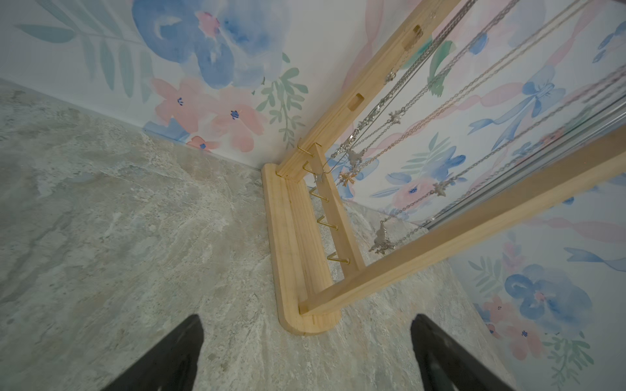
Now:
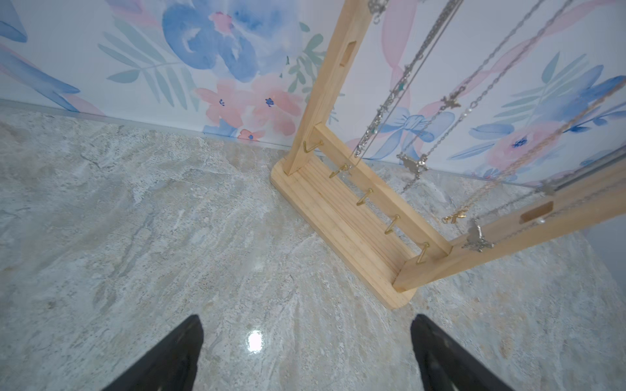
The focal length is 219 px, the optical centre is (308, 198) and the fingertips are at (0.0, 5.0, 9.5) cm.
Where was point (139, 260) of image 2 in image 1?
[44, 276]
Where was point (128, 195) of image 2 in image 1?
[27, 185]
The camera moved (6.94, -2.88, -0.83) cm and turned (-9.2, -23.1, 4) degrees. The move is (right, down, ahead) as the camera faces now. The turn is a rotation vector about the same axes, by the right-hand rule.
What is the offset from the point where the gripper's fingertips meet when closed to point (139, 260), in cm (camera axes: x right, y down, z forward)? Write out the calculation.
Match in image 1: (44, 276)
Lens distortion: small
Without the rotation = (44, 276) rotated by (9.2, 23.1, -4) degrees = (203, 232)
Shift in x = 203 − 139 = 64 px
Pixels from centre = 203 − 308 = -105 px
Depth = (focal length × move right − pixels from centre × move ahead) / shift = (219 × 6.94 − (-105) × (-0.83)) / 64 = (1519.86 − 87.15) / 64 = 1432.71 / 64 = 22.4 cm
Right of the camera ≈ -17.3 cm
Down from the camera ≈ 5.9 cm
From the fingertips = (right, down, depth) − fingertips = (-17.3, 5.9, 22.4) − (0.0, 5.0, 9.5) = (-17.3, 0.9, 12.9) cm
Between the fingers? no
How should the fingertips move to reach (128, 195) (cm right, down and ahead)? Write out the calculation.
Match in image 1: (27, 185)
Lens distortion: small
Without the rotation = (27, 185) rotated by (9.2, 23.1, -4) degrees = (184, 170)
Shift in x = 184 − 128 = 56 px
Pixels from centre = 184 − 308 = -124 px
Depth = (focal length × move right − pixels from centre × move ahead) / shift = (219 × 6.94 − (-124) × (-0.83)) / 56 = (1519.86 − 102.92) / 56 = 1416.94 / 56 = 25.3 cm
Right of the camera = (x − centre x) × depth / focal length = (128 − 308) × 25.3 / 219 = -20.8 cm
Down from the camera = (y − centre y) × depth / focal length = (195 − 198) × 25.3 / 219 = -0.3 cm
From the fingertips = (right, down, depth) − fingertips = (-20.8, -0.3, 25.3) − (0.0, 5.0, 9.5) = (-20.8, -5.3, 15.8) cm
Between the fingers? no
